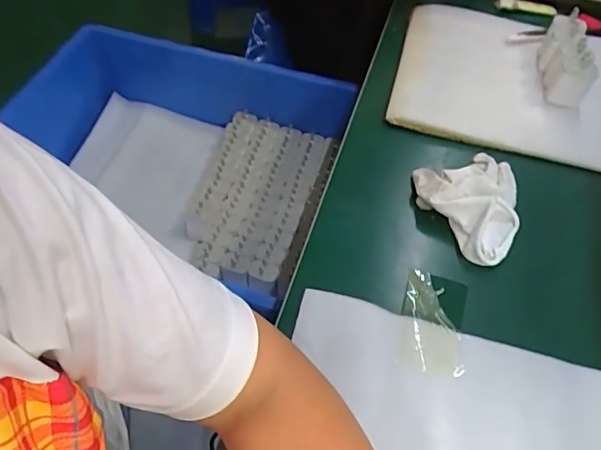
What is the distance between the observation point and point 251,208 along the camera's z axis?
743mm

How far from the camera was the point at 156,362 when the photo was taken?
0.27 m

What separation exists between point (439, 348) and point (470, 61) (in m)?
0.38

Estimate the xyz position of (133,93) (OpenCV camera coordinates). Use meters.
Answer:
(-0.287, -0.226, 0.858)

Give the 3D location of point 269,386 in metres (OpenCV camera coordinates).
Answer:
(-0.019, 0.100, 0.308)

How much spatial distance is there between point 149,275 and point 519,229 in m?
0.36

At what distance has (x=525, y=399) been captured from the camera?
15.48 inches

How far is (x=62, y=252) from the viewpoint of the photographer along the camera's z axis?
22.5 centimetres

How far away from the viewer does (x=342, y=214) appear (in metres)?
0.49

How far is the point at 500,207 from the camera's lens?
1.575 feet

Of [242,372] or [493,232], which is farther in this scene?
[493,232]

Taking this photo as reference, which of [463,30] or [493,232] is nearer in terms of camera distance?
[493,232]

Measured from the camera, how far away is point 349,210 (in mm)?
500

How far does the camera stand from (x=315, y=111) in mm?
808

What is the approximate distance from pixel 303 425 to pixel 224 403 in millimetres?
50

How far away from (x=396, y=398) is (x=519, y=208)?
245 millimetres

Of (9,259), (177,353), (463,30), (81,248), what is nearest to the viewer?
(9,259)

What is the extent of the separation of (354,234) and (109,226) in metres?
0.28

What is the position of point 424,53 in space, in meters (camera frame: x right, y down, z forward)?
(0.154, -0.213, 0.621)

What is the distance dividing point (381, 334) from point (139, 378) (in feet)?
0.68

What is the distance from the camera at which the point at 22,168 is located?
0.21 m

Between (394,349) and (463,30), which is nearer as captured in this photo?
(394,349)

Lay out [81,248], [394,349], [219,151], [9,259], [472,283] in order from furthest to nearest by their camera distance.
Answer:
[219,151] > [472,283] > [394,349] > [81,248] > [9,259]
